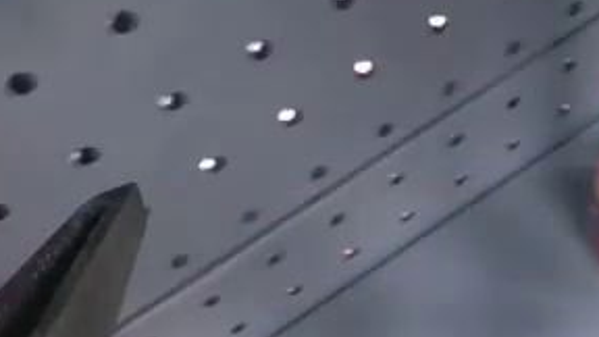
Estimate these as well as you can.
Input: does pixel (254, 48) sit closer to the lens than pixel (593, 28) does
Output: Yes.
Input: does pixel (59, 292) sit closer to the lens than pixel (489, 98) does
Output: Yes.
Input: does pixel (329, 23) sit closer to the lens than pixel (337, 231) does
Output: Yes.
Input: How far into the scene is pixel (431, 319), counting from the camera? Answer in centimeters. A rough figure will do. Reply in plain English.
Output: It's about 24cm away.
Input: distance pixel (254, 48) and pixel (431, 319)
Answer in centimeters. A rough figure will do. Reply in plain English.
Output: 12cm
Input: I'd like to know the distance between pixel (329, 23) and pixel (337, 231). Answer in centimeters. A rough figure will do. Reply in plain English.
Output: I'd say 8cm.
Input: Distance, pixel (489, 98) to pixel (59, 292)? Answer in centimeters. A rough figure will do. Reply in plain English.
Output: They're about 17cm apart.
